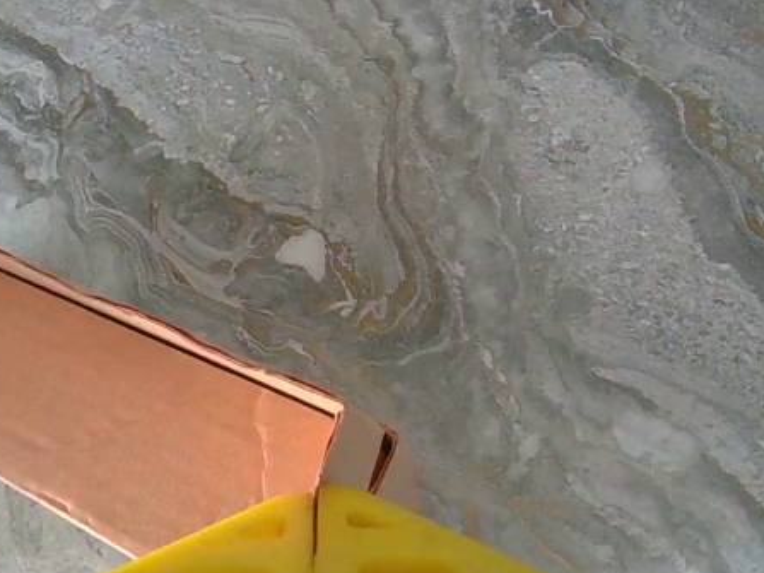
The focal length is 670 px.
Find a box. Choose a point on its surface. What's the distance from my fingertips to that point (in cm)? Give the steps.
Where the fingertips would meet: at (312, 525), depth: about 9.3 cm
Box: at (149, 435), depth: about 13.3 cm
Ahead = object depth - fingertip depth = 13.3 - 9.3 = 4.0 cm
Right of the fingertips: about -3.2 cm
Down from the fingertips: about -0.3 cm
Total distance = sqrt(ahead^2 + right^2 + down^2) = sqrt(4.0^2 + (-3.2)^2 + (-0.3)^2) = 5.1 cm
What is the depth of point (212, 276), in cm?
26.2
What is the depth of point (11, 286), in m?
0.15
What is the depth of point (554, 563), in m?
0.20
